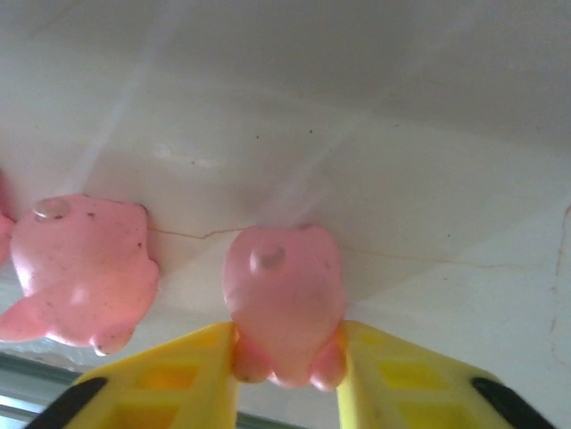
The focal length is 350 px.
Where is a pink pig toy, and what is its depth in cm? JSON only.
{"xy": [87, 274], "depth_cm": 8.1}
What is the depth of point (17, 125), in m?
0.089
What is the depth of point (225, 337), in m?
0.082
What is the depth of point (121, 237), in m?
0.085
